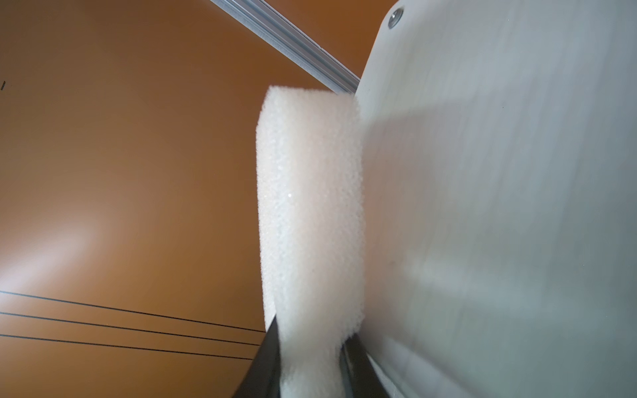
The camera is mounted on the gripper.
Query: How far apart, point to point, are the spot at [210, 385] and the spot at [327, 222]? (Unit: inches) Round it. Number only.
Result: 28
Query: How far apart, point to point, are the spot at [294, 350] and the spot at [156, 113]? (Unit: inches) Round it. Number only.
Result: 20
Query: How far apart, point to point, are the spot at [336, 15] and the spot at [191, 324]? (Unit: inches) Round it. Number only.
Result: 27
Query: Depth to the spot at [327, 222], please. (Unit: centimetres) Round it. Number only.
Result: 6
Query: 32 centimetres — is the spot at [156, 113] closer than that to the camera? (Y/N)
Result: N.
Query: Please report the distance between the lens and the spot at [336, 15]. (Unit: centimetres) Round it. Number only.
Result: 41
